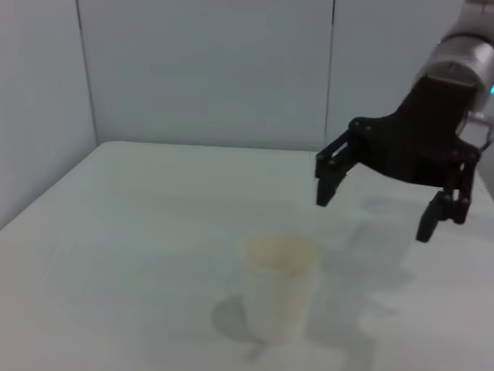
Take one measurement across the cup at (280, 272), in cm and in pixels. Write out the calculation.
Actual size ≈ 9.5 cm
Endpoints: (277, 230), (285, 342)
Apparent size = √((285 − 277)² + (342 − 230)²) = 112 px
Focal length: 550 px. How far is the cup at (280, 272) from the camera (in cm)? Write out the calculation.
Distance = focal length × actual size ÷ apparent size = 550 × 9.5 ÷ 112 = 46.7 cm
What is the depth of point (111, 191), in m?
0.751
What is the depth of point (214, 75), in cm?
83.8
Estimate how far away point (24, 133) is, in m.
0.707
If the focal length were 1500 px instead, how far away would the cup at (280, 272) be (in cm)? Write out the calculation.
Distance = focal length × actual size ÷ apparent size = 1500 × 9.5 ÷ 112 = 127.2 cm
